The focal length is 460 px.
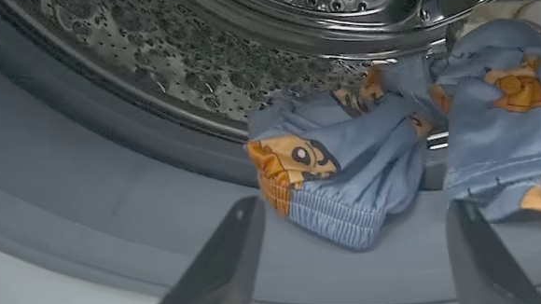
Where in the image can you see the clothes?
(466, 126)

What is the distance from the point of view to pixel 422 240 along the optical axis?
0.175m

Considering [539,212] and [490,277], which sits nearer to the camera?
[490,277]

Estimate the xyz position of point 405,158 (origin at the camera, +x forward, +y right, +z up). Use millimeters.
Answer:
(189, 58, -3)

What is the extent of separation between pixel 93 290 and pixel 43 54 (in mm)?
100

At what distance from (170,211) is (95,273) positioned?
1.38 inches

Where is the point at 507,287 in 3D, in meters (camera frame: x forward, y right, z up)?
(0.069, 0.039, -0.023)

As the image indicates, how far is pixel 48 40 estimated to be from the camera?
0.716 ft

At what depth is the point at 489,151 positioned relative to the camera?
157 mm

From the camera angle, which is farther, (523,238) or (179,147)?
(179,147)

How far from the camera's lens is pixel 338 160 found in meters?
0.188

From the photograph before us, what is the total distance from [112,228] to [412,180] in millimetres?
118

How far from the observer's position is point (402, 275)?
0.170 meters

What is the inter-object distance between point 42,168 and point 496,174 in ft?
0.541

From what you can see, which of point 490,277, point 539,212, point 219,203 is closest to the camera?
point 490,277

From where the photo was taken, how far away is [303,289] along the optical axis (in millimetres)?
181

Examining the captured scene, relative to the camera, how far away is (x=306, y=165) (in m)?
0.187

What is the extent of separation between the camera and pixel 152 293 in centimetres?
18.6
